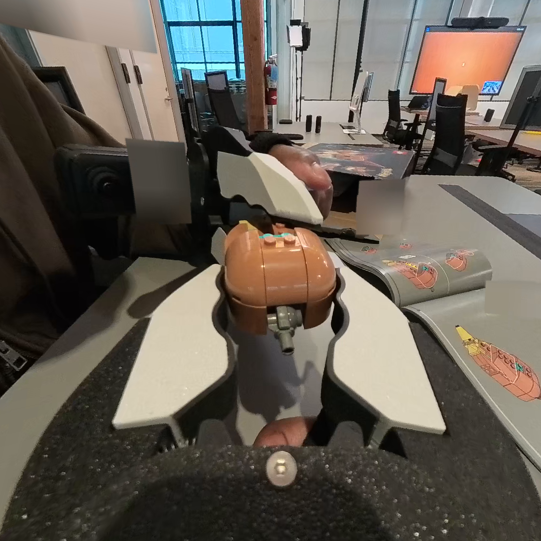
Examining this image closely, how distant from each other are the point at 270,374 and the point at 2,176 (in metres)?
0.275

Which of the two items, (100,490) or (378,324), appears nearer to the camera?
(100,490)

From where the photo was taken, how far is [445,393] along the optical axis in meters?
0.066

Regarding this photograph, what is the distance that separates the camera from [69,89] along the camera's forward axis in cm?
63.6

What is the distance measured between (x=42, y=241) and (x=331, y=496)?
31.4 cm

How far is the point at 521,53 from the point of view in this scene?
4.732m

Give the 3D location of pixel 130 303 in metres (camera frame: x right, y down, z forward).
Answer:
(-0.154, 0.038, 0.300)

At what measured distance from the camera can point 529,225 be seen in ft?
1.469

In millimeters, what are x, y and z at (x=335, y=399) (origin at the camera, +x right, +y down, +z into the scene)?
(18, 36, 70)

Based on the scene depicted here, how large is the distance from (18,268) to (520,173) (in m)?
5.468

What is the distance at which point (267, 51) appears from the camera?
15.248ft

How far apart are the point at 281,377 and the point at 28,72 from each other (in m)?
0.393

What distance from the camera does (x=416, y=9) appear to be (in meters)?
4.861

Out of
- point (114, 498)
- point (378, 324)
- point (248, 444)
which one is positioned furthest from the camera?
point (248, 444)

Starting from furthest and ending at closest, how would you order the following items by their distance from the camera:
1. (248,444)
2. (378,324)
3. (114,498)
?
1. (248,444)
2. (378,324)
3. (114,498)

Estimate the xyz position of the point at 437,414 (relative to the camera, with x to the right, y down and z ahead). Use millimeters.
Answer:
(41, 35, 61)

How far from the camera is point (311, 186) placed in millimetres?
155

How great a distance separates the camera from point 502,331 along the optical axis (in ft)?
0.735

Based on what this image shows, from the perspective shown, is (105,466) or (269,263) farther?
(269,263)

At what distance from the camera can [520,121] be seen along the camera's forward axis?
1531mm

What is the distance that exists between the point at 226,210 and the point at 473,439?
0.607 ft

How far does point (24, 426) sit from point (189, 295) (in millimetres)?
196
